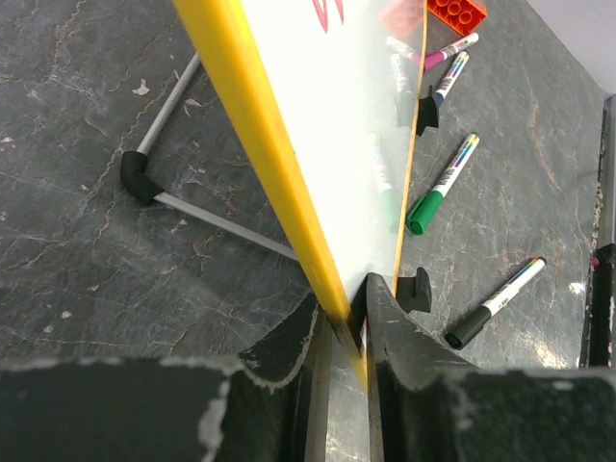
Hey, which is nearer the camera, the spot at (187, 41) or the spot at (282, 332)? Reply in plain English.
The spot at (282, 332) is nearer the lens.
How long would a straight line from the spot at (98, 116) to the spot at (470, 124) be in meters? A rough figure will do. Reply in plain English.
Looks like 0.30 metres.
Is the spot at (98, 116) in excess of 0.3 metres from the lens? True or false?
false
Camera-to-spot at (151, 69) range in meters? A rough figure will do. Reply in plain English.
It's about 0.23 metres away.
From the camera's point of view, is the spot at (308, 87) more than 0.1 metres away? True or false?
false
